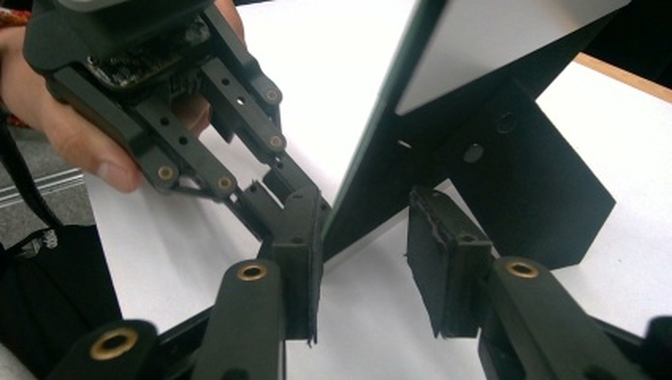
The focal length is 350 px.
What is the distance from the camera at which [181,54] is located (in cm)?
14.5

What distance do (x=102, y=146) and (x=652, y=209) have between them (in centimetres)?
33.8

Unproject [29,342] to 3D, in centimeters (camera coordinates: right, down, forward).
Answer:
(-21.7, 10.9, 24.3)

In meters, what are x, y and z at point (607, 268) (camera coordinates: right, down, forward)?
(0.165, 0.048, 0.207)

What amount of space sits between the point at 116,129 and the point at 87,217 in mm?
1072

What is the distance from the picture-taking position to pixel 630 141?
30.1cm

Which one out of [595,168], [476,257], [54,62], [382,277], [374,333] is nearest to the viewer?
[476,257]

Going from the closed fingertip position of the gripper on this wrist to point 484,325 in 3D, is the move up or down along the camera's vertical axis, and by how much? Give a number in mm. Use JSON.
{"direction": "down", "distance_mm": 22}

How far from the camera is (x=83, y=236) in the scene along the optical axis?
31.4 centimetres

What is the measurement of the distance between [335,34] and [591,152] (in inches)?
11.49

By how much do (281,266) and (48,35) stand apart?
0.13 m

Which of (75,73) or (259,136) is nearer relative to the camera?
(75,73)

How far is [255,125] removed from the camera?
0.16 meters

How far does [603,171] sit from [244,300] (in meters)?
0.31

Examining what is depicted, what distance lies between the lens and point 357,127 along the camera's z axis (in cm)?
28.6

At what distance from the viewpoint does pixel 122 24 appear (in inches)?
4.77

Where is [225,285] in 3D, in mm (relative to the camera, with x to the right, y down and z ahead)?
(-20, 18, 63)

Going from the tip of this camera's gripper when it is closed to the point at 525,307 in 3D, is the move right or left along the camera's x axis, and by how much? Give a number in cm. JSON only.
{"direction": "right", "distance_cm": 2.3}

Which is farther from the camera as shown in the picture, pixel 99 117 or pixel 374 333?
pixel 374 333

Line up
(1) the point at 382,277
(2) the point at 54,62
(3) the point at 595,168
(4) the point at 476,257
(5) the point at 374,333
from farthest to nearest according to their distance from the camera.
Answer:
1. (3) the point at 595,168
2. (1) the point at 382,277
3. (5) the point at 374,333
4. (2) the point at 54,62
5. (4) the point at 476,257

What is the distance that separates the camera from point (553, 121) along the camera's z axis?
315 millimetres

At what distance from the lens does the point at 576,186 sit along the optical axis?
0.17 m

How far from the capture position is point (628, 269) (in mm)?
207

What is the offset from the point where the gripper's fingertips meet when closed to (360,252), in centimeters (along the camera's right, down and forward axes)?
(0.6, 3.0, 8.9)

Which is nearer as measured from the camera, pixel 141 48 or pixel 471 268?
pixel 471 268

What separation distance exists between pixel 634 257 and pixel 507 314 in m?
0.22

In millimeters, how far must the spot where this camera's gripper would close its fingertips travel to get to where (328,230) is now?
44
